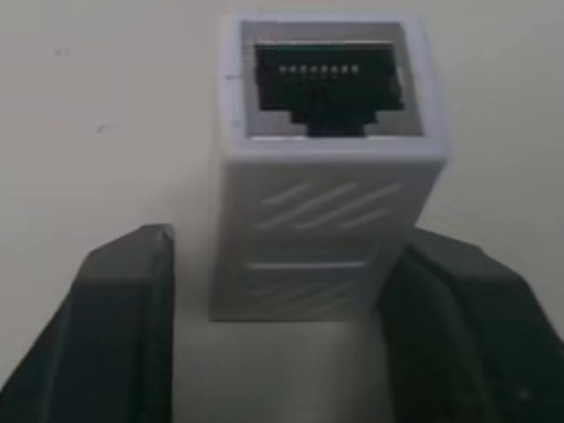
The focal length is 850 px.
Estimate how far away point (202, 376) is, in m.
0.095
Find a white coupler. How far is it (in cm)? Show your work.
Pixel: (327, 168)
Edges: (223, 164), (440, 174)
Apparent size = √((440 - 223)² + (174 - 164)²) = 217 px
Actual size ≈ 2.0 cm
Distance = focal length × actual size / apparent size = 850 × 2.0 / 217 = 7.8 cm
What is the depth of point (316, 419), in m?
0.093
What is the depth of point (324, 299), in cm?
9.9
